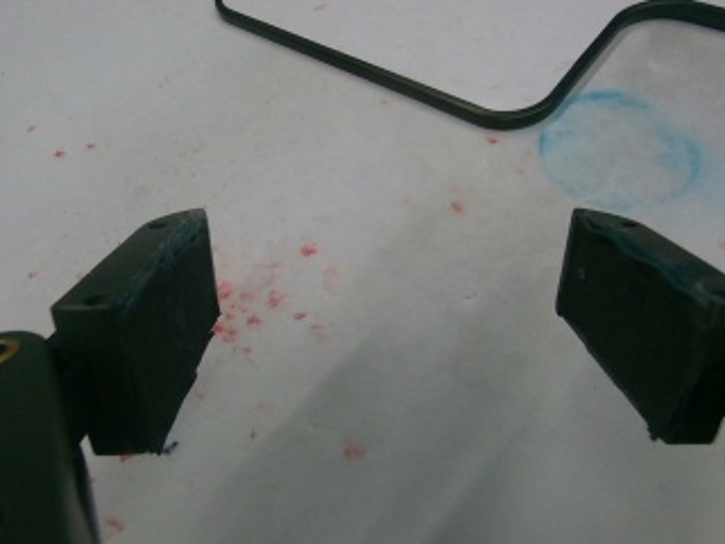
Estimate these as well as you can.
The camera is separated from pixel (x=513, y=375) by 12 centimetres.
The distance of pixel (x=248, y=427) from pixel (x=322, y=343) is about 3 centimetres.
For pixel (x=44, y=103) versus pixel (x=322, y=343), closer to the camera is pixel (x=322, y=343).
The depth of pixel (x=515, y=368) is 12 centimetres.
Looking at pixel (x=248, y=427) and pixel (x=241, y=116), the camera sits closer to pixel (x=248, y=427).
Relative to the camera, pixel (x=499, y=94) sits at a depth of 16 centimetres.
